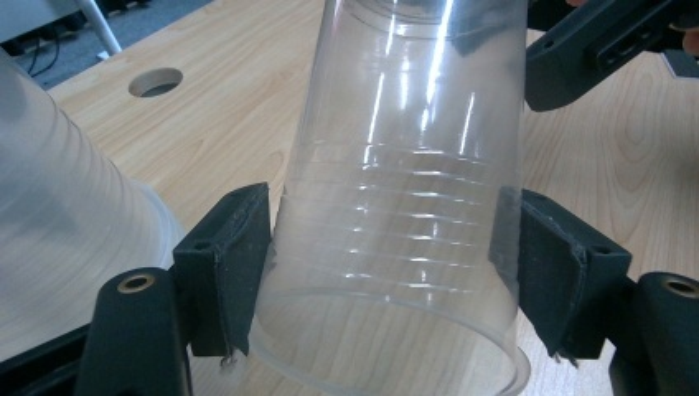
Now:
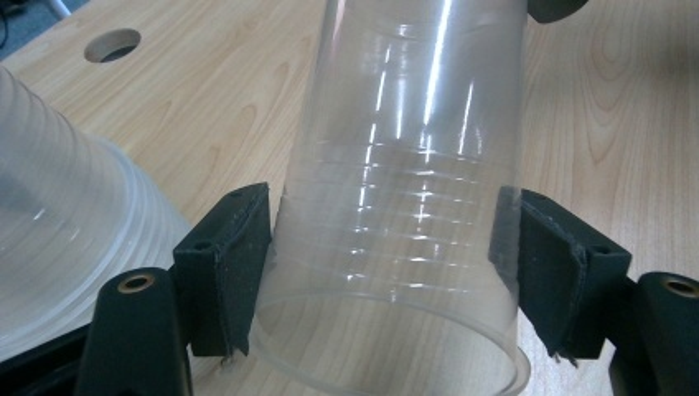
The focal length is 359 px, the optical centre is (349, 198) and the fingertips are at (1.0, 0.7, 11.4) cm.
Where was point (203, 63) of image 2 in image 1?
[238, 107]
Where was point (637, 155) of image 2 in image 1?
[662, 241]
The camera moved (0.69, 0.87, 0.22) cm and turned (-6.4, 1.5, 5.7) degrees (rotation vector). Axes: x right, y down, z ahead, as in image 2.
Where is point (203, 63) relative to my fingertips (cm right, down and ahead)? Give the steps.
Same point in image 1: (238, 107)
Lens distortion: small
Without the rotation = (238, 107) rotated by (6.4, -1.5, -5.7) degrees = (213, 75)
Shift in y = 75 - 63 = 12 px
Pixels from centre = 75 - 198 = -123 px
Depth = (focal length * move down - pixels from centre * move ahead) / shift = (359 * 0.87 - (-123) * 0.22) / 12 = (312.33 - (-27.06)) / 12 = 339.39 / 12 = 28.3 cm
Right of the camera: about -11.6 cm
Down from the camera: about -10.7 cm
From the fingertips = (right, down, depth) - fingertips = (-11.6, -10.7, 28.3) - (1.0, 0.7, 11.4) = (-12.6, -11.4, 16.9) cm
Between the fingers? no
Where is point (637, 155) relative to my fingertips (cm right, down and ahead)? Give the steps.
Same point in image 1: (662, 241)
Lens distortion: small
Without the rotation = (662, 241) rotated by (6.4, -1.5, -5.7) degrees = (646, 170)
Shift in y = 170 - 155 = 15 px
Pixels from centre = 170 - 198 = -28 px
Depth = (focal length * move down - pixels from centre * move ahead) / shift = (359 * 0.87 - (-28) * 0.22) / 15 = (312.33 - (-6.16)) / 15 = 318.49 / 15 = 21.2 cm
Right of the camera: about 17.2 cm
Down from the camera: about -2.5 cm
From the fingertips = (right, down, depth) - fingertips = (17.2, -2.5, 21.2) - (1.0, 0.7, 11.4) = (16.2, -3.2, 9.8) cm
Between the fingers? no
